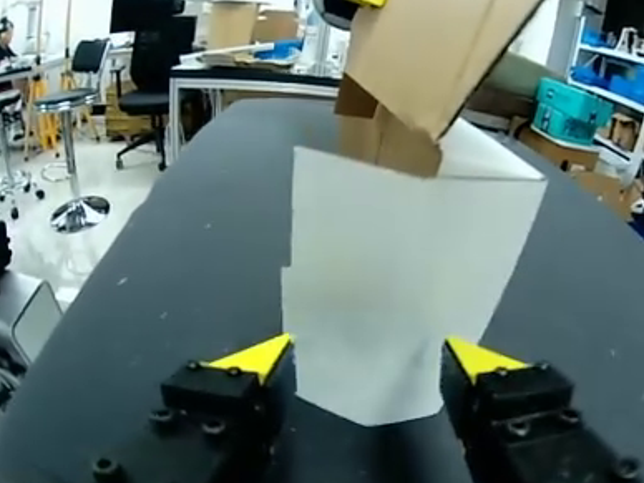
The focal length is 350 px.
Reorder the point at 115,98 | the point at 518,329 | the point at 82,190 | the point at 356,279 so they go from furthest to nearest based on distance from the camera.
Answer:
the point at 115,98, the point at 82,190, the point at 518,329, the point at 356,279

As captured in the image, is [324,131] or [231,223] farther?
[324,131]

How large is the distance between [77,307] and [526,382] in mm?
254

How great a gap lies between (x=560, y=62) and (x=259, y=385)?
3.93 m

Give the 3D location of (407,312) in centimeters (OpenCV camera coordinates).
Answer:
(3.0, 2.6, 12.0)

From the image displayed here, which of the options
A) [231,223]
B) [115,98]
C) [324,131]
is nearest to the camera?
[231,223]

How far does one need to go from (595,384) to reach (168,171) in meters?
0.46

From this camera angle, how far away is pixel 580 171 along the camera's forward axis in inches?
59.71

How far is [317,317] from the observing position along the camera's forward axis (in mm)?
132

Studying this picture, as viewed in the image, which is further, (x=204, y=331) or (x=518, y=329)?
(x=518, y=329)

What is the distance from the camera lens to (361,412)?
6.27 inches

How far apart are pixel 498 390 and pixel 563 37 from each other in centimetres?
391.7

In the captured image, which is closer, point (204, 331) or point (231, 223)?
point (204, 331)

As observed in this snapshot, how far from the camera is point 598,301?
255 millimetres

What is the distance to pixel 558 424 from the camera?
0.196ft

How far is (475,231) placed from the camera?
0.329ft

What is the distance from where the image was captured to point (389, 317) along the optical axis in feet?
0.40

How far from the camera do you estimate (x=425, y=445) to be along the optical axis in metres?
0.15

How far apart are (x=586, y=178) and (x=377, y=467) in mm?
1979

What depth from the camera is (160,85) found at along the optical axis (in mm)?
2125

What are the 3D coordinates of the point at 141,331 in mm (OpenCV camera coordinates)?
(-114, 58, 194)

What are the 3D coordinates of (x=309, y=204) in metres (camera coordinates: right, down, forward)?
(-0.004, -0.011, 0.106)

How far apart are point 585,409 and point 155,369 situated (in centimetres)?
26.5
